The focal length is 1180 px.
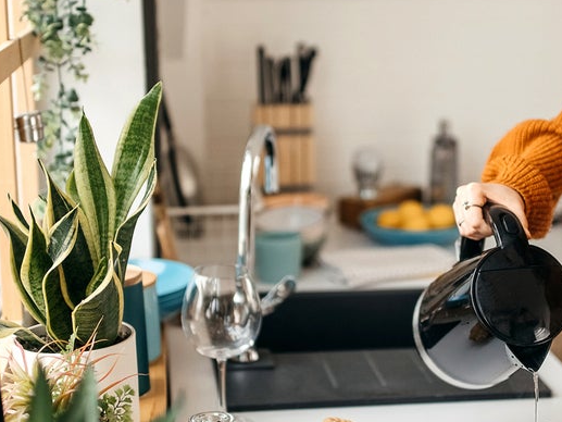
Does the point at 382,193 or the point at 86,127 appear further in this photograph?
the point at 382,193

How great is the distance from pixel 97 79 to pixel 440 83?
4.79 ft

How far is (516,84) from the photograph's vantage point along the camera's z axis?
142 inches

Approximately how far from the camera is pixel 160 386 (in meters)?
1.91

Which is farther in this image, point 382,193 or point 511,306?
point 382,193

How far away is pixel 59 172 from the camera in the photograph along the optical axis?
2.19 meters

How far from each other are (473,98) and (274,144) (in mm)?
1564

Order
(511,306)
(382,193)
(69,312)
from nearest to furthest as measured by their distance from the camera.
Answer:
(511,306)
(69,312)
(382,193)

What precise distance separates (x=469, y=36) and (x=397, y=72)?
25 cm

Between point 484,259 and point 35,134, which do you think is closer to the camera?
point 484,259

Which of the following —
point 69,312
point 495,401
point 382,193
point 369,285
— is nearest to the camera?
point 69,312

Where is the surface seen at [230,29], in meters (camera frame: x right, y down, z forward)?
(-0.15, -0.54, 3.51)

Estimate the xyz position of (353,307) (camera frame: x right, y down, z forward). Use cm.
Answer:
(16, 21, 256)

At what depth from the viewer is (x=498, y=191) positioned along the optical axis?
5.68ft

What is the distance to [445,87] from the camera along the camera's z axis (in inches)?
142

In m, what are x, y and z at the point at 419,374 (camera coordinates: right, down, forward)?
(0.24, 0.29, 2.05)

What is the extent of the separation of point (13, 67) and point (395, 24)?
6.25 feet

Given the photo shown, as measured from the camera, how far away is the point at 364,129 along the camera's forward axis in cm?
362

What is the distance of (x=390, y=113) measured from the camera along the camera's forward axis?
3.61m

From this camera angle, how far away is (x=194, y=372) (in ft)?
6.88

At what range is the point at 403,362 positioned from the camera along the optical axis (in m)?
2.12

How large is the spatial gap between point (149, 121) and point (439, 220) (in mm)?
1596

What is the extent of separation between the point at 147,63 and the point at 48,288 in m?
1.06
